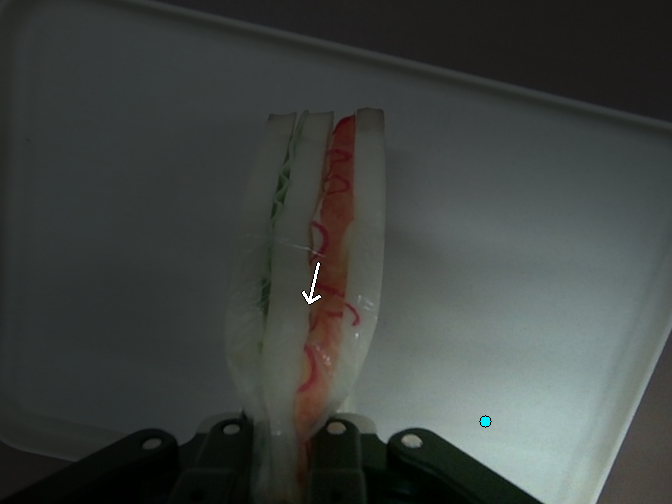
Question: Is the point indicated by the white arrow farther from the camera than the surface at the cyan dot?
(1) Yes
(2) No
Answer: 2

